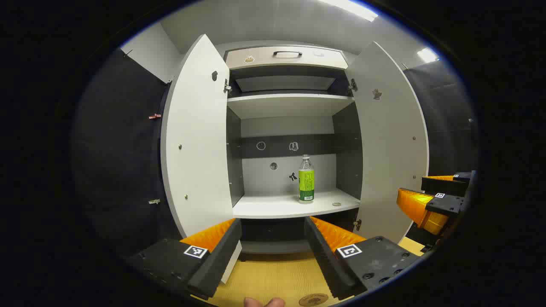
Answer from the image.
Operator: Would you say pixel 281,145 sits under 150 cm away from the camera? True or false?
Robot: true
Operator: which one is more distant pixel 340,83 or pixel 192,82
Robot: pixel 340,83
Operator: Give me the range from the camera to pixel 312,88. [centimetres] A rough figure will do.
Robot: 63 cm
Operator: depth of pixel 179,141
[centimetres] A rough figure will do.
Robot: 19 cm
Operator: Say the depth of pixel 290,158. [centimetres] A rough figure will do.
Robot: 67 cm
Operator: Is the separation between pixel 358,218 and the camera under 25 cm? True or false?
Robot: false
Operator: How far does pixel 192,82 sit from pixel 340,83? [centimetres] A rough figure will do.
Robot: 58 cm
